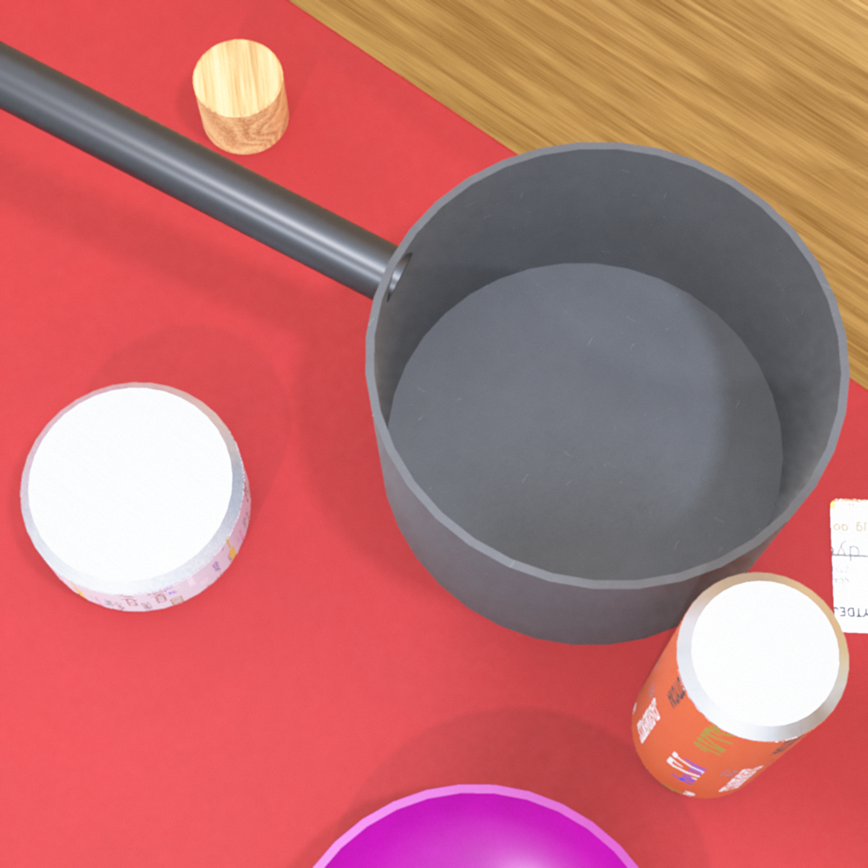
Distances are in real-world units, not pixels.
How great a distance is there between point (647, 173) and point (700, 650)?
20.0 centimetres

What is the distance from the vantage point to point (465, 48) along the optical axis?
1073 millimetres

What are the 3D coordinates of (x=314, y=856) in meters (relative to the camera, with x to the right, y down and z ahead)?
(-0.044, 0.157, 0.625)

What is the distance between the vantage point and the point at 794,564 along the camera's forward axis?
66.4cm

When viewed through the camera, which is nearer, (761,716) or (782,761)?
(761,716)

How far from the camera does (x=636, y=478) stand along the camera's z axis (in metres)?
0.67

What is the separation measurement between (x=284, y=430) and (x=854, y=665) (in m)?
0.24

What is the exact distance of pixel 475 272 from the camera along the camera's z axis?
0.68m

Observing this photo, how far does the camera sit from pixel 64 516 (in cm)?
63.4

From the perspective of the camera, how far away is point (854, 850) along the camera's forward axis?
0.63m

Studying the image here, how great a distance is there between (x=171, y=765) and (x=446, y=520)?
15.6cm

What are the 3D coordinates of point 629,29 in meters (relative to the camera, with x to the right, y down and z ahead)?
(0.108, -0.224, 0.933)

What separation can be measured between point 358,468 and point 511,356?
3.08 inches

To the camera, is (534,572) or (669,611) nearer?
(534,572)

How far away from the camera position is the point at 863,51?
816mm

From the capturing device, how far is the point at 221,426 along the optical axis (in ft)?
2.13

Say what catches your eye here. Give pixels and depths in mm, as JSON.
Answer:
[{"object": "can", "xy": [739, 684], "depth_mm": 512}]

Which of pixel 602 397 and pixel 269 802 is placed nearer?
pixel 269 802
